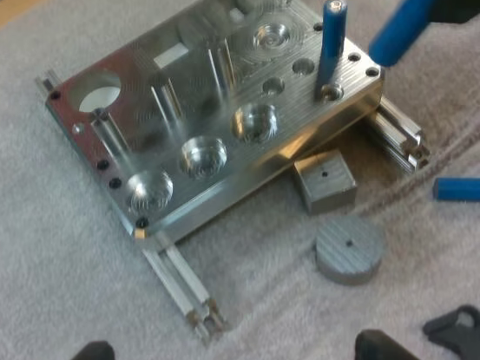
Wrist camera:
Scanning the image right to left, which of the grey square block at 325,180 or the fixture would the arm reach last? the fixture
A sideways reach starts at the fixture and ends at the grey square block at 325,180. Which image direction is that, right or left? right
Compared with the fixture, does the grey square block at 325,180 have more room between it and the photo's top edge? yes
